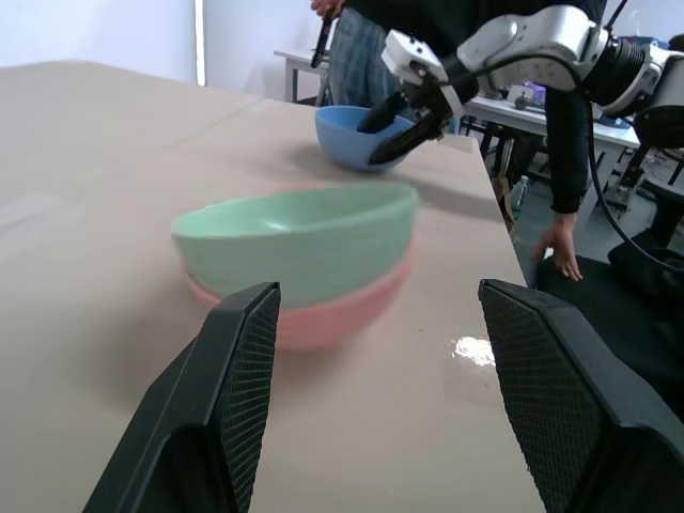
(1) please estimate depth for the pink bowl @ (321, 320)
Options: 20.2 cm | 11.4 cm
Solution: 20.2 cm
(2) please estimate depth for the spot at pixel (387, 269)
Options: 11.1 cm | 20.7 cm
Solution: 20.7 cm
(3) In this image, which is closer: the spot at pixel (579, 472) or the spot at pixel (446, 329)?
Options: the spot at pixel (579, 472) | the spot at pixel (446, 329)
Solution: the spot at pixel (579, 472)
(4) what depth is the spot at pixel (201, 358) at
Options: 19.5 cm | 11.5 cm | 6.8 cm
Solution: 6.8 cm
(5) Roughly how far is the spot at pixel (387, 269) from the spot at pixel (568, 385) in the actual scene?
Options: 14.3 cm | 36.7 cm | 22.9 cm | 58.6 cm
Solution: 14.3 cm
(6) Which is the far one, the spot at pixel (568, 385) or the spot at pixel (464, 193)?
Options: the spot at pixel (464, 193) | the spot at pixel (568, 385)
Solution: the spot at pixel (464, 193)
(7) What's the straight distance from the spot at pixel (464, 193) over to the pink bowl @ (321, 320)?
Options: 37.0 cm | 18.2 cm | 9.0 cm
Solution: 37.0 cm
